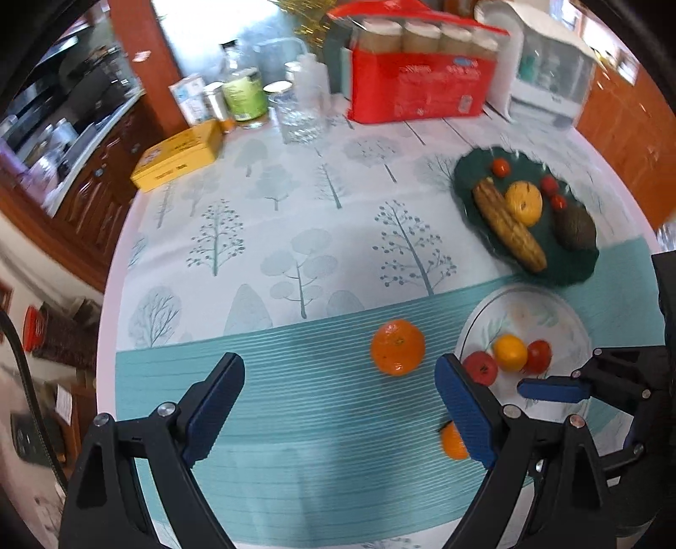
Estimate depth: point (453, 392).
91 mm.
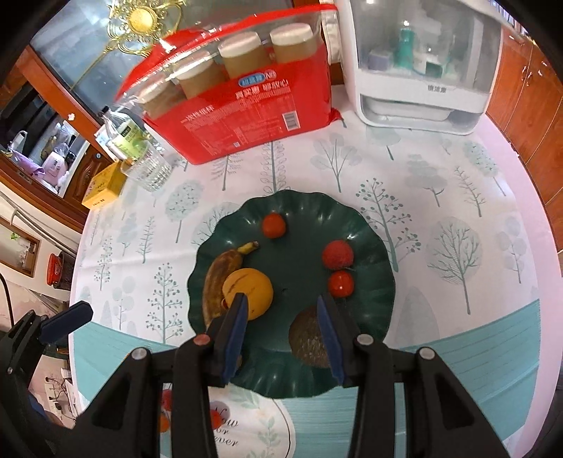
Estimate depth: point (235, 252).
257 mm.
